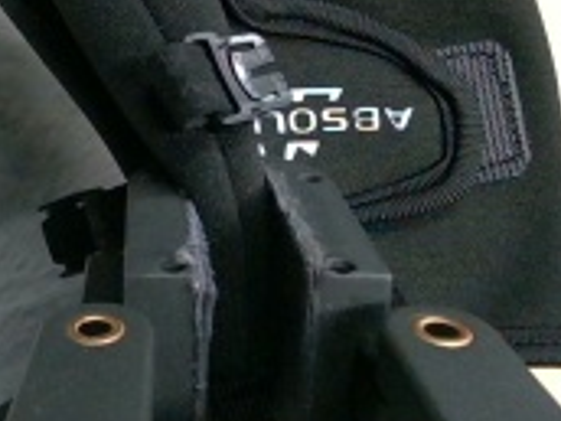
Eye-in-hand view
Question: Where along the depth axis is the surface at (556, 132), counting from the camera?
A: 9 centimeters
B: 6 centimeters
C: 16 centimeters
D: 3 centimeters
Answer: C: 16 centimeters

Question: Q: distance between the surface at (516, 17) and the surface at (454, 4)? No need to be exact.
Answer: 2 centimeters.

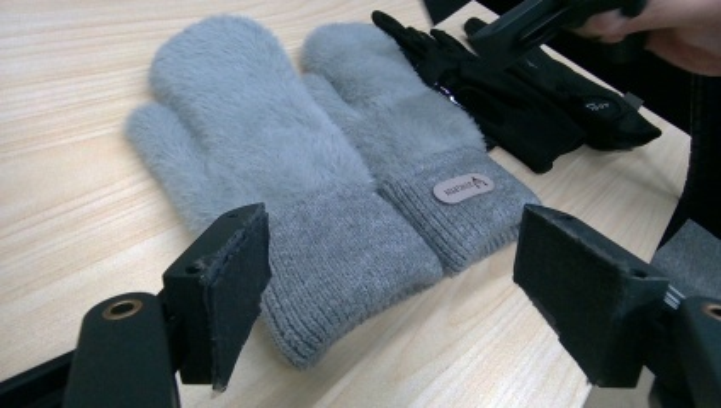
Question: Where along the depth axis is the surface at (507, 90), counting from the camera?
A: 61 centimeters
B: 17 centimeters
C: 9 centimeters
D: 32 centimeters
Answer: D: 32 centimeters

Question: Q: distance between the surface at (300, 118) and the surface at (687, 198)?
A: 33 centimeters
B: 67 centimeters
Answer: A: 33 centimeters

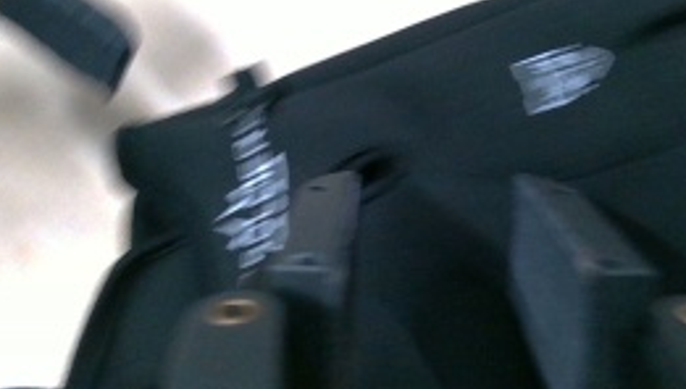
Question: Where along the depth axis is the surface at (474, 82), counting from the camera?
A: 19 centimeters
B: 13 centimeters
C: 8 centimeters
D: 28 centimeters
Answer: B: 13 centimeters

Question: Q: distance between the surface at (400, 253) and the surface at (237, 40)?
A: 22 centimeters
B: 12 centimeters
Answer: B: 12 centimeters

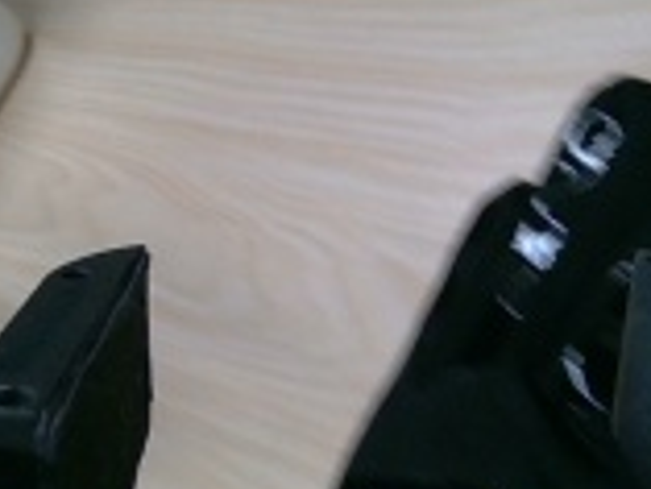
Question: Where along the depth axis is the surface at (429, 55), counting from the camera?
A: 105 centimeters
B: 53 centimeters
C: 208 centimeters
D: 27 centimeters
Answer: D: 27 centimeters

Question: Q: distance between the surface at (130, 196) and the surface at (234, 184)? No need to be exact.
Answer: 6 centimeters.

